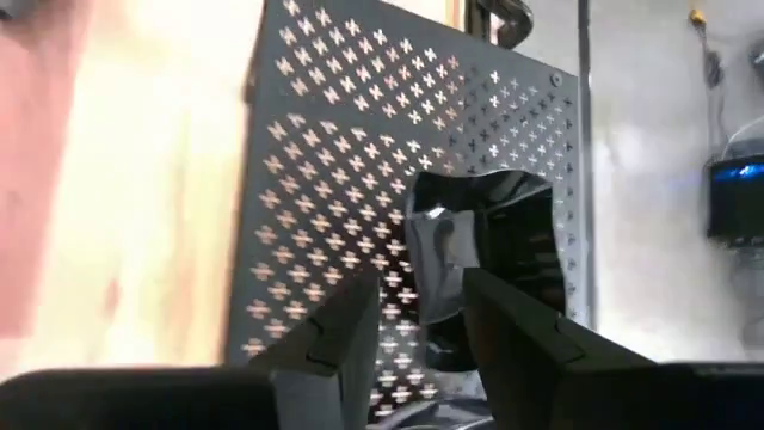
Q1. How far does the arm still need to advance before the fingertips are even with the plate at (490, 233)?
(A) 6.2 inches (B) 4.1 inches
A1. (B) 4.1 inches

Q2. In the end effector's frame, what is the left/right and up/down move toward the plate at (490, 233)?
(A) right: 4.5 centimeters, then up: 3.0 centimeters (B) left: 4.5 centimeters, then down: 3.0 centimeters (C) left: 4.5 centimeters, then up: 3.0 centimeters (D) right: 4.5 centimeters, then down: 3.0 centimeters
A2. (D) right: 4.5 centimeters, then down: 3.0 centimeters

